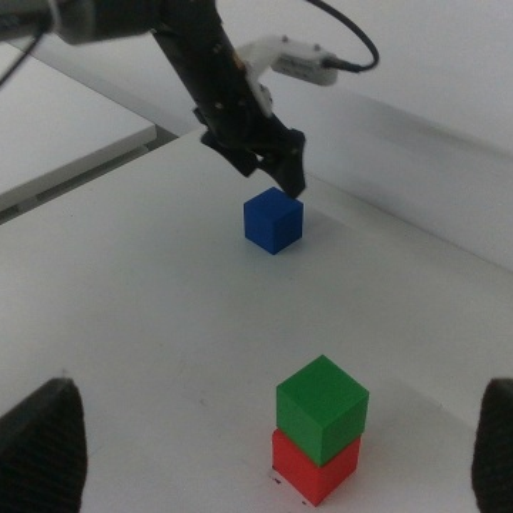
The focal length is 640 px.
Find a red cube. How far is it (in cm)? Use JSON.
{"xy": [314, 468], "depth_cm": 49.1}
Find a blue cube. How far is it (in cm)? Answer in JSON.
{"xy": [274, 221], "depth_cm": 73.0}
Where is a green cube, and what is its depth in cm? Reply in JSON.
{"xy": [321, 406], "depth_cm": 46.4}
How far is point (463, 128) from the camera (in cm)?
68.3
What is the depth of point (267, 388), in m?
0.620
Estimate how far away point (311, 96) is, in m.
0.816
